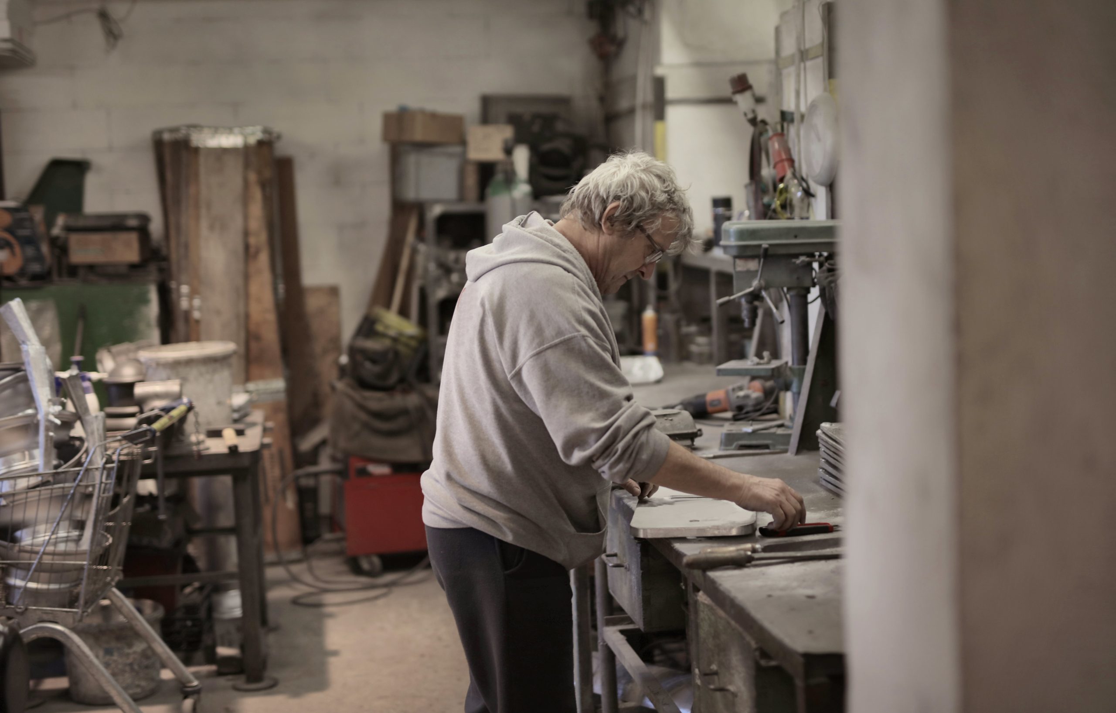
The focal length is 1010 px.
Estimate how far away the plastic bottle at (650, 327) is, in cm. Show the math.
Opposite edges: (649, 305), (650, 355)
True span ≈ 19.9 cm
Apparent span = √((650 − 649)² + (355 − 305)²) = 50 px
Distance = focal length × true span ÷ apparent span = 1010 × 19.9 ÷ 50 = 402.0 cm
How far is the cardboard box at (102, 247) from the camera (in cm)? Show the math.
Opposite edges: (67, 247), (147, 247)
True span ≈ 36.5 cm
Apparent span = 147 − 67 = 80 px
Distance = focal length × true span ÷ apparent span = 1010 × 36.5 ÷ 80 = 460.8 cm
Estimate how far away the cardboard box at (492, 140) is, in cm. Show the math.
Opposite edges: (466, 136), (513, 136)
True span ≈ 23.6 cm
Apparent span = 513 − 466 = 47 px
Distance = focal length × true span ÷ apparent span = 1010 × 23.6 ÷ 47 = 507.1 cm
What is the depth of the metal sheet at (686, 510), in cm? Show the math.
Opposite edges: (632, 517), (756, 513)
True span ≈ 22.7 cm
Apparent span = √((756 − 632)² + (517 − 513)²) = 124 px
Distance = focal length × true span ÷ apparent span = 1010 × 22.7 ÷ 124 = 184.9 cm
